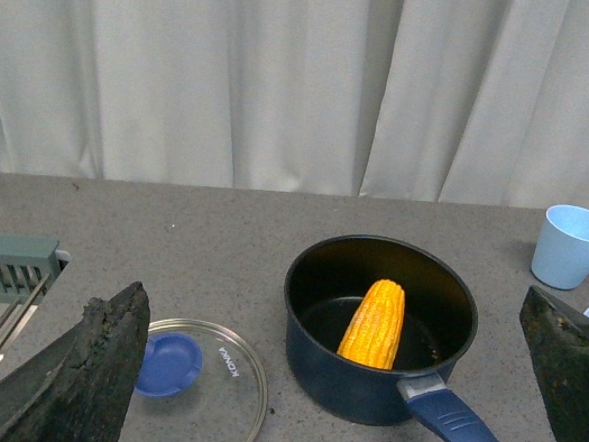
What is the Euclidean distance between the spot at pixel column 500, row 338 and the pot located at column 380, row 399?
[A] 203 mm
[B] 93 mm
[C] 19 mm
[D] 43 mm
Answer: [A]
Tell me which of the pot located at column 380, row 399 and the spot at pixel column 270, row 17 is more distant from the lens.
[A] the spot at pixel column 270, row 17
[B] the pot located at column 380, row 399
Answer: [A]
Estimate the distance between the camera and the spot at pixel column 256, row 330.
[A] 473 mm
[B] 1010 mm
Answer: [A]
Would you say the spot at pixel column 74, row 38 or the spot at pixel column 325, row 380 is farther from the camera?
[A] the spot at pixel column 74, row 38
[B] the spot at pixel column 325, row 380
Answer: [A]
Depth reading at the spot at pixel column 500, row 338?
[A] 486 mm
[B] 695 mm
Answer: [A]
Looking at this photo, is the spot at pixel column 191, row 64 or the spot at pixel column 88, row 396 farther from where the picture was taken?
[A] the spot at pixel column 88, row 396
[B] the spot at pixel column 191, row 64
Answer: [B]
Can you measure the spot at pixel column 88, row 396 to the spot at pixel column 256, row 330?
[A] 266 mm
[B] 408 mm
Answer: [B]
